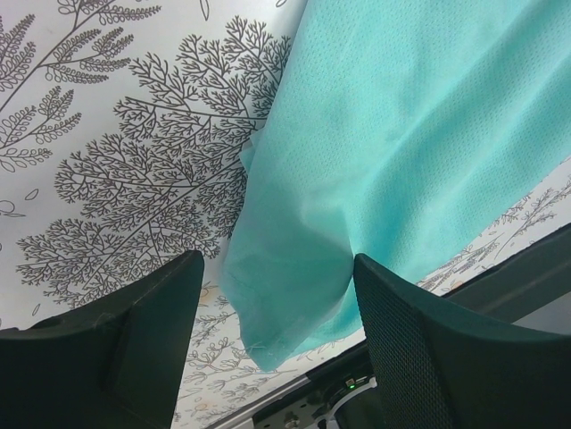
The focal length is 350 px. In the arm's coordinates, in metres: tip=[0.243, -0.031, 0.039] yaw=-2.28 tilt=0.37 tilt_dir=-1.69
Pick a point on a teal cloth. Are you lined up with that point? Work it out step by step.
Teal cloth: pixel (421, 112)
Where the gripper would land: (275, 260)
Gap right in the image ≈ 0.064 m
Gap up in the image ≈ 0.055 m
Image right, in the arm's axes = (cos(yaw), sin(yaw)) = (cos(-2.28), sin(-2.28)) = (-0.651, -0.759)
Image up, in the arm's axes = (-sin(yaw), cos(yaw)) = (0.759, -0.651)
Move = gap right * image right + gap up * image up = 0.064 * (-0.651, -0.759) + 0.055 * (0.759, -0.651) = (0.000, -0.084) m
Target = tip + move = (0.243, -0.031) + (0.000, -0.084) = (0.243, -0.115) m
Distance to move = sqrt(0.000^2 + (-0.084)^2) = 0.084 m
Lined up (within 0.02 m)? 0.084 >= 0.02, so no
